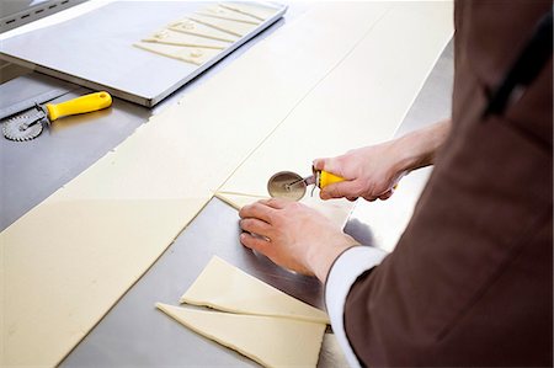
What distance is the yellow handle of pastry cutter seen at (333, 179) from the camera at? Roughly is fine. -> The distance from the camera to the yellow handle of pastry cutter seen at (333, 179) is 97 cm.
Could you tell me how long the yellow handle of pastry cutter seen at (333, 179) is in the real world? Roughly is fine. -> The object referred to as the yellow handle of pastry cutter seen at (333, 179) is roughly 10 cm long.
